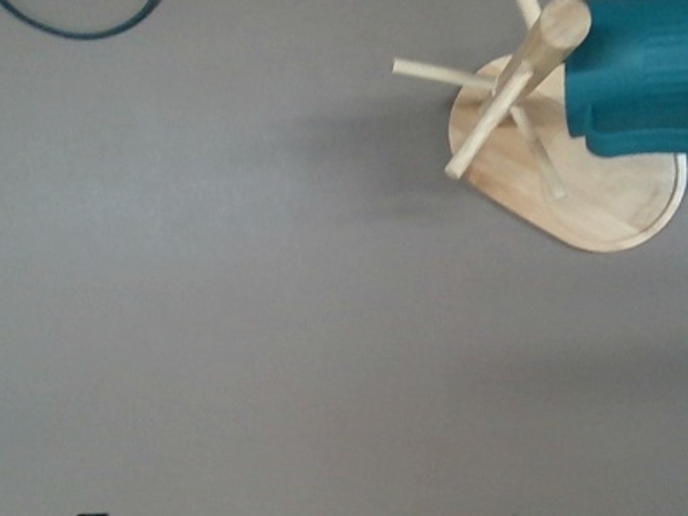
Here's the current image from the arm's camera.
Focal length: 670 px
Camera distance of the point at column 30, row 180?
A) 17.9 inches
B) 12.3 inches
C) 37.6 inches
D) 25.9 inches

D

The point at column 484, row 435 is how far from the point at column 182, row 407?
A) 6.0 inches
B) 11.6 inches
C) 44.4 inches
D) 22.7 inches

B

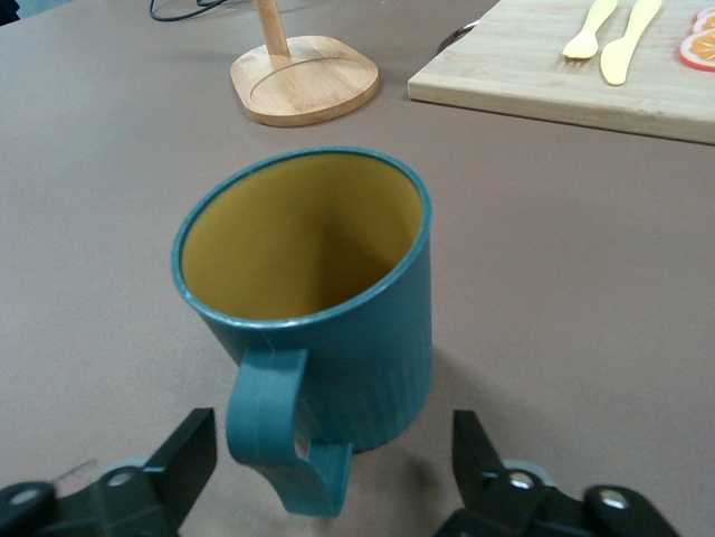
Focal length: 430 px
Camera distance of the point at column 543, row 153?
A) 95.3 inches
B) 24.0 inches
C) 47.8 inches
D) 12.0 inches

D

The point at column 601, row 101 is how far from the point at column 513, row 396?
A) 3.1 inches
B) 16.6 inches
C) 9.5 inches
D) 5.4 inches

C

